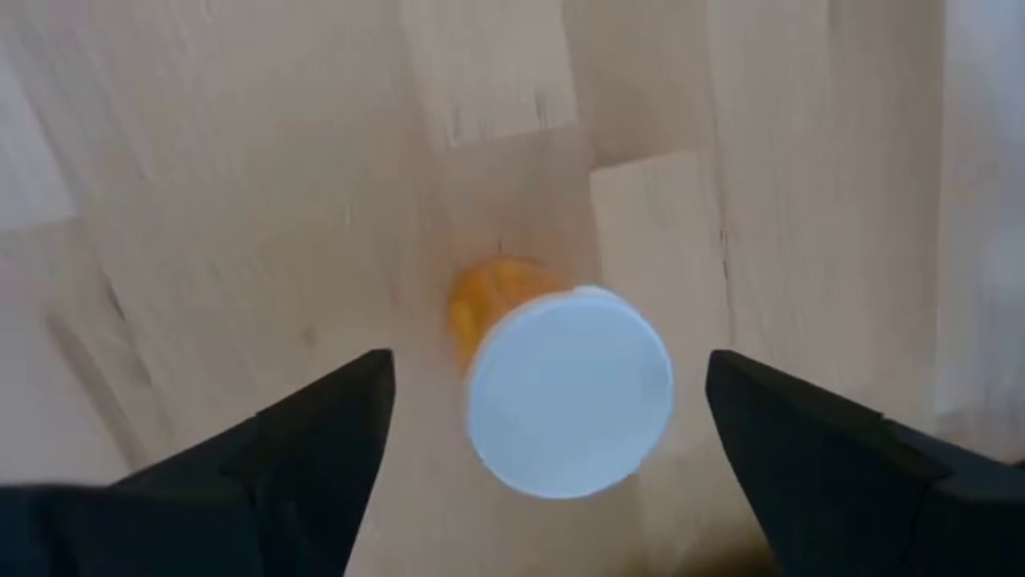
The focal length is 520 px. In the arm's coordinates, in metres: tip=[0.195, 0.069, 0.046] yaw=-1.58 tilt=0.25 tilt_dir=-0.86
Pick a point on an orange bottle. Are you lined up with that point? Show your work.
Orange bottle: at (553, 377)
Spot straight below the gripper: (564, 373)
Offset right in the picture ≈ -0.005 m
Offset up in the picture ≈ 0.003 m
Picture right, in the arm's axes = (cos(yaw), sin(yaw)) = (cos(-1.58), sin(-1.58)) = (-0.009, -1.000)
Picture up, in the arm's axes = (-sin(yaw), cos(yaw)) = (1.000, -0.009)
Move = offset right × picture right + offset up × picture up = -0.005 × (-0.009, -1.000) + 0.003 × (1.000, -0.009) = (0.003, 0.005) m
Goal = tip + move = (0.195, 0.069) + (0.003, 0.005) = (0.198, 0.074) m
Length of the move = √(0.003² + 0.005²) = 0.006 m
Lined up (within 0.02 m)? 0.006 < 0.02, so yes
